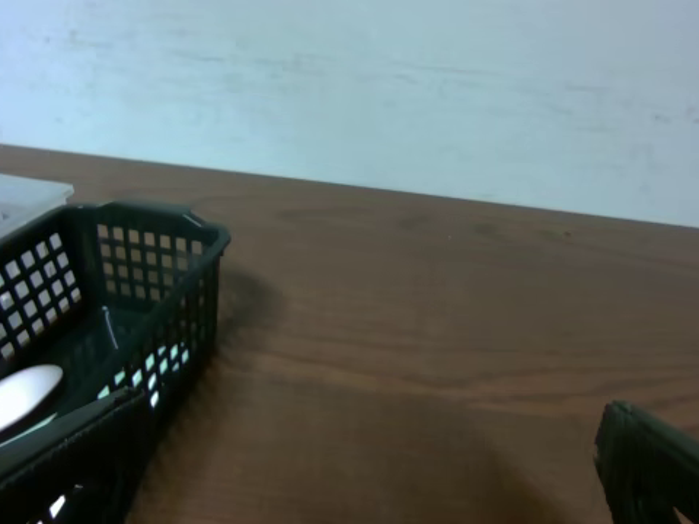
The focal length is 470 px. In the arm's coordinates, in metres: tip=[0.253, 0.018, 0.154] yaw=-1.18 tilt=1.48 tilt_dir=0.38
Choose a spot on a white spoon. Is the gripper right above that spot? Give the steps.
White spoon: pixel (15, 395)
Going straight down, the gripper lands: below the image
Offset right in the image ≈ -0.209 m
Offset up in the image ≈ 0.137 m
Image right, in the arm's axes = (cos(yaw), sin(yaw)) = (cos(-1.18), sin(-1.18)) = (0.381, -0.925)
Image up, in the arm's axes = (-sin(yaw), cos(yaw)) = (0.925, 0.381)
Move = offset right × image right + offset up × image up = -0.209 × (0.381, -0.925) + 0.137 × (0.925, 0.381) = (0.047, 0.246) m
New position = tip + move = (0.253, 0.018) + (0.047, 0.246) = (0.300, 0.264) m
Length of the move = √(0.047² + 0.246²) = 0.250 m
Lined up (within 0.02 m)? 0.250 ≥ 0.02, so no
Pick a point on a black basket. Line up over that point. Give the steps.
Black basket: pixel (86, 296)
Going straight down, the gripper lands: below the image
Offset right in the image ≈ -0.210 m
Offset up in the image ≈ 0.226 m
Image right, in the arm's axes = (cos(yaw), sin(yaw)) = (cos(-1.18), sin(-1.18)) = (0.381, -0.925)
Image up, in the arm's axes = (-sin(yaw), cos(yaw)) = (0.925, 0.381)
Move = offset right × image right + offset up × image up = -0.210 × (0.381, -0.925) + 0.226 × (0.925, 0.381) = (0.129, 0.280) m
New position = tip + move = (0.253, 0.018) + (0.129, 0.280) = (0.382, 0.298) m
Length of the move = √(0.129² + 0.280²) = 0.308 m
Lined up before the move (within 0.02 m)? 0.308 ≥ 0.02, so no
